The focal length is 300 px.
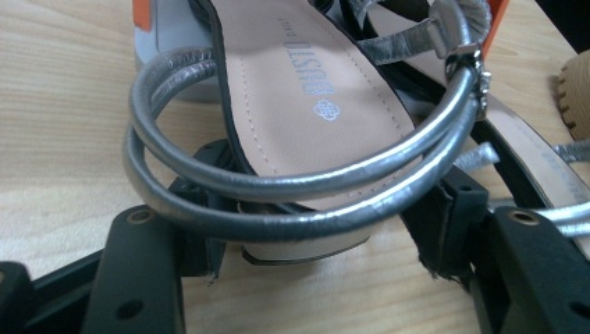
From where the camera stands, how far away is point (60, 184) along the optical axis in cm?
11.0

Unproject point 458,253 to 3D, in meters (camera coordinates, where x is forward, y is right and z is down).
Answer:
(0.078, 0.042, 0.022)

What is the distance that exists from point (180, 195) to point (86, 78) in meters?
0.099

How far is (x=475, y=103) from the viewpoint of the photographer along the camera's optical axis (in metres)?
0.082

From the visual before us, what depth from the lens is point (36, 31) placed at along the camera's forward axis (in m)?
0.134

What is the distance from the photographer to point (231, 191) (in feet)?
0.216

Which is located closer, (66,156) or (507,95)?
(66,156)

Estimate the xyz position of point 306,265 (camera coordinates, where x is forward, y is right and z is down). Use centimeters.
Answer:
(13.0, 0.5, 4.2)

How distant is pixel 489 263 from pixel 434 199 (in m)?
0.019

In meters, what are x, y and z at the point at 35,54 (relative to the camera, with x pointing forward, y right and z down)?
(0.129, -0.111, -0.048)

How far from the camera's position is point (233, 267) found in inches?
4.65

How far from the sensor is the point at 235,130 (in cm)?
8.4

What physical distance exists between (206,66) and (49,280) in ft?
0.275

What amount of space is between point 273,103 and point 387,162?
41mm

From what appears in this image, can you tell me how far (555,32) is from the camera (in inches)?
16.01

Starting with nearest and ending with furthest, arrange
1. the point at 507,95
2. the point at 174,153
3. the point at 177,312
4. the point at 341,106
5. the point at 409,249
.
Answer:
the point at 177,312
the point at 174,153
the point at 341,106
the point at 409,249
the point at 507,95

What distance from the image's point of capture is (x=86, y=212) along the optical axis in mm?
109

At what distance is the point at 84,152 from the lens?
11.8 cm

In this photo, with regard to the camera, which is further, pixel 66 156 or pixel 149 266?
pixel 66 156

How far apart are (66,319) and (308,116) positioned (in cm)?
7.5

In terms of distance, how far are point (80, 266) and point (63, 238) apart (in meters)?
0.050

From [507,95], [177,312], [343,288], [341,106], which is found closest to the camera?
[177,312]

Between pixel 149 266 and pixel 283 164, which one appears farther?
pixel 283 164
